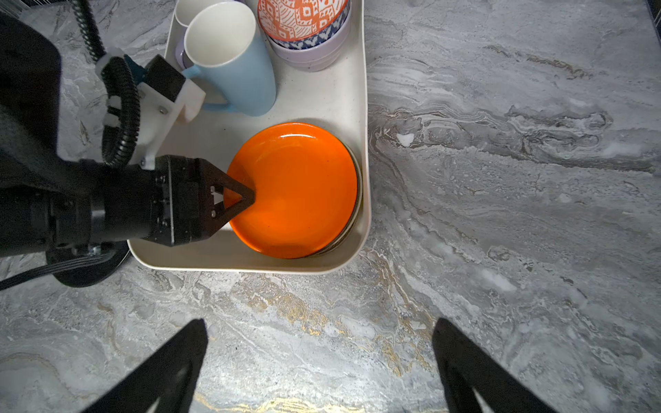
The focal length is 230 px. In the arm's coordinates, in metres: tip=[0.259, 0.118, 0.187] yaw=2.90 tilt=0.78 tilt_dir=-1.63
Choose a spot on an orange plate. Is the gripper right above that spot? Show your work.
Orange plate: at (293, 189)
Spot straight below the gripper: (343, 295)
Offset right in the image ≈ -0.052 m
Offset up in the image ≈ 0.110 m
Image right, in the arm's axes = (cos(yaw), sin(yaw)) = (cos(2.90), sin(2.90)) = (-0.971, 0.239)
Image up, in the arm's axes = (-sin(yaw), cos(yaw)) = (-0.239, -0.971)
Move = offset right · image right + offset up · image up = -0.052 · (-0.971, 0.239) + 0.110 · (-0.239, -0.971) = (0.024, -0.119) m
Target = tip + move = (0.259, 0.118) + (0.024, -0.119) = (0.283, -0.001) m
Distance to move = √(0.024² + (-0.119)²) = 0.121 m
Lined up (within 0.02 m)? 0.121 ≥ 0.02, so no
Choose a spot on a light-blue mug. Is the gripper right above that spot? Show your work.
Light-blue mug: at (236, 71)
Spot straight below the gripper: (343, 295)
Offset right in the image ≈ -0.101 m
Offset up in the image ≈ 0.219 m
Image right, in the arm's axes = (cos(yaw), sin(yaw)) = (cos(2.90), sin(2.90)) = (-0.971, 0.239)
Image up, in the arm's axes = (-sin(yaw), cos(yaw)) = (-0.239, -0.971)
Move = offset right · image right + offset up · image up = -0.101 · (-0.971, 0.239) + 0.219 · (-0.239, -0.971) = (0.046, -0.237) m
Target = tip + move = (0.259, 0.118) + (0.046, -0.237) = (0.305, -0.119) m
Distance to move = √(0.046² + (-0.237)²) = 0.241 m
Lined up (within 0.02 m)? 0.241 ≥ 0.02, so no
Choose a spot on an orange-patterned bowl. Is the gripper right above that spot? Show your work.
Orange-patterned bowl: at (304, 17)
Spot straight below the gripper: (343, 295)
Offset right in the image ≈ -0.026 m
Offset up in the image ≈ 0.279 m
Image right, in the arm's axes = (cos(yaw), sin(yaw)) = (cos(2.90), sin(2.90)) = (-0.971, 0.239)
Image up, in the arm's axes = (-sin(yaw), cos(yaw)) = (-0.239, -0.971)
Move = offset right · image right + offset up · image up = -0.026 · (-0.971, 0.239) + 0.279 · (-0.239, -0.971) = (-0.041, -0.277) m
Target = tip + move = (0.259, 0.118) + (-0.041, -0.277) = (0.218, -0.159) m
Distance to move = √((-0.041)² + (-0.277)²) = 0.280 m
Lined up (within 0.02 m)? 0.280 ≥ 0.02, so no
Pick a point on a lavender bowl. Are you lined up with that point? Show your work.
Lavender bowl: at (314, 53)
Spot straight below the gripper: (343, 295)
Offset right in the image ≈ -0.021 m
Offset up in the image ≈ 0.266 m
Image right, in the arm's axes = (cos(yaw), sin(yaw)) = (cos(2.90), sin(2.90)) = (-0.971, 0.239)
Image up, in the arm's axes = (-sin(yaw), cos(yaw)) = (-0.239, -0.971)
Move = offset right · image right + offset up · image up = -0.021 · (-0.971, 0.239) + 0.266 · (-0.239, -0.971) = (-0.043, -0.263) m
Target = tip + move = (0.259, 0.118) + (-0.043, -0.263) = (0.216, -0.145) m
Distance to move = √((-0.043)² + (-0.263)²) = 0.266 m
Lined up (within 0.02 m)? 0.266 ≥ 0.02, so no
